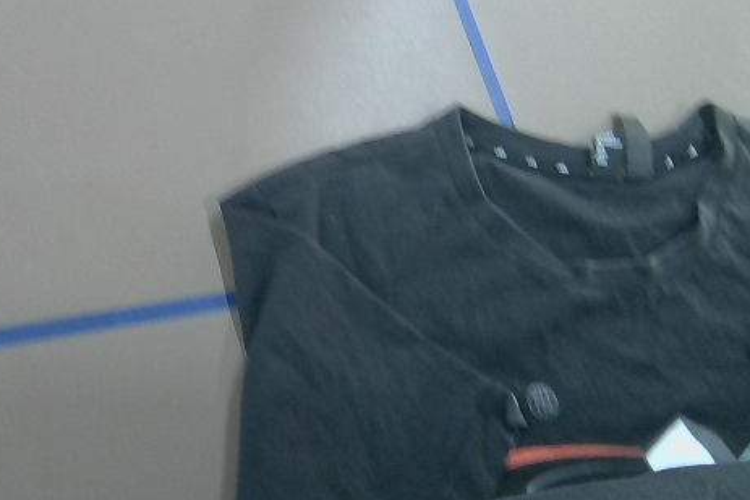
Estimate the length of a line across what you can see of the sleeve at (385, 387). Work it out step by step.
Actual size ≈ 13.7 cm
Endpoints: (244, 392), (498, 384)
Size in the image = √((498 − 244)² + (392 − 384)²) = 254 px
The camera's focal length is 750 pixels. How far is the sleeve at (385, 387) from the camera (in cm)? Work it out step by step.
Depth = focal length × actual size ÷ size in the image = 750 × 13.7 ÷ 254 = 40.5 cm
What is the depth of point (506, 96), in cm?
49.4
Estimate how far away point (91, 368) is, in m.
0.386
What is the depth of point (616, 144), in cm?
48.6
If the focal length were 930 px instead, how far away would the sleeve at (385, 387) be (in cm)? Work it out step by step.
Depth = focal length × actual size ÷ size in the image = 930 × 13.7 ÷ 254 = 50.2 cm
